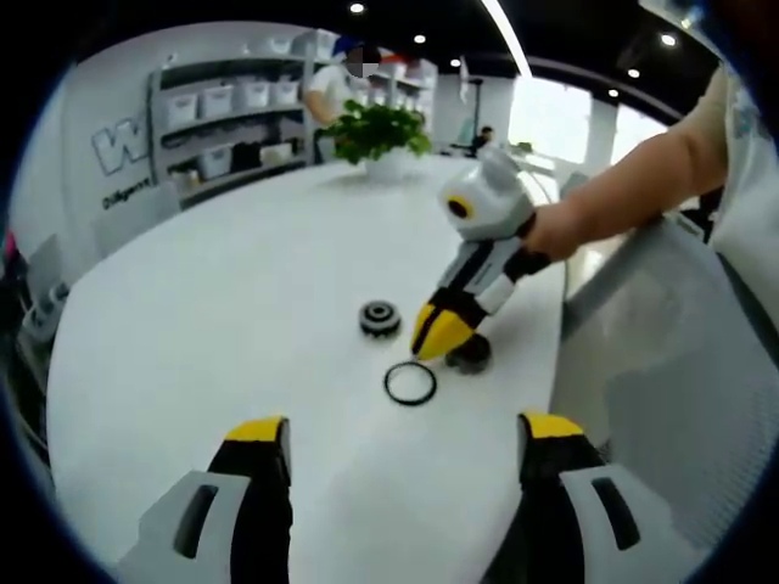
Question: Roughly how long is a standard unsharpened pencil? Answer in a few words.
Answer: About 19 centimetres

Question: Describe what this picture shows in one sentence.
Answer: A wide-angle view over a white table shows a black ring and small dark round parts, with a person's arm holding a yellow-tipped device near them, and a green plant and shelves of bins in the background.

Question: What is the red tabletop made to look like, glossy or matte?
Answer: The tabletop is white, not red.

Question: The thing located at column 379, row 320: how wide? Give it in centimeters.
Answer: 4.1 cm.

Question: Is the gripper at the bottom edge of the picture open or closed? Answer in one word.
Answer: Open

